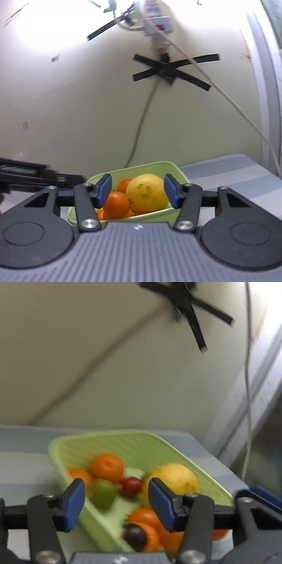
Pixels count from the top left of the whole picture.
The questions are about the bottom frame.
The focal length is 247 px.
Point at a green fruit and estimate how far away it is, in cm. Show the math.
Position in the image: (103, 494)
Opposite edges: (92, 490), (114, 501)
Apparent size = sqrt((114 - 92)**2 + (501 - 490)**2) = 25 px
Physical size ~ 2.6 cm
Depth = focal length * physical size / apparent size = 247 * 2.6 / 25 = 25.7 cm
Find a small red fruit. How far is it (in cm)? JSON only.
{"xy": [131, 486], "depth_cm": 28.1}
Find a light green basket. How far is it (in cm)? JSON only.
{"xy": [101, 436], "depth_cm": 30.1}
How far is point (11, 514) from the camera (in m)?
0.090
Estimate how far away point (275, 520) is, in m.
0.075
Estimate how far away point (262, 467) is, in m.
0.543
